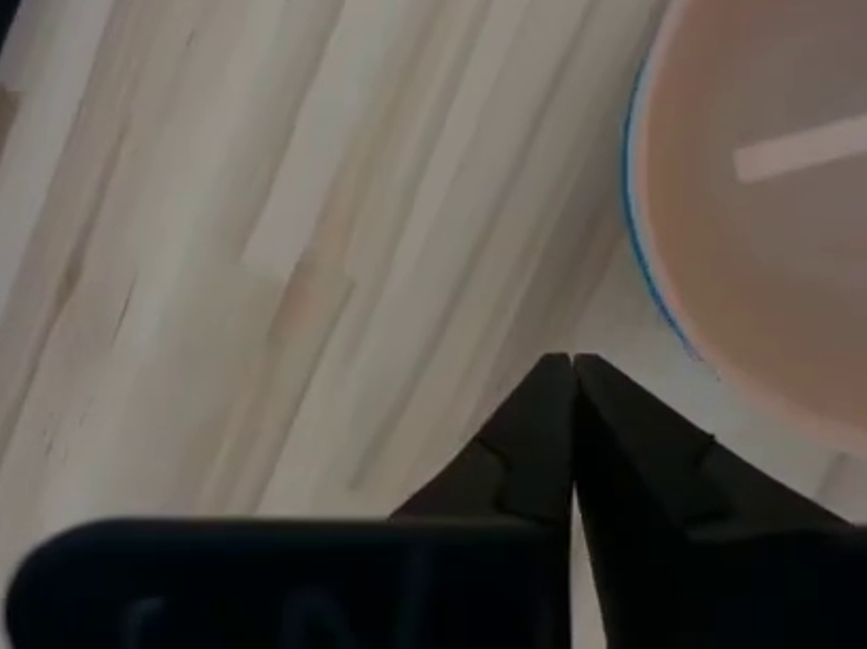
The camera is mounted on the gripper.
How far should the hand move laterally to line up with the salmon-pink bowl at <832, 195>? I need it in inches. right by 4 in
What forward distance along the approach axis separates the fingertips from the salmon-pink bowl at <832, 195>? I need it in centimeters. about 15 cm
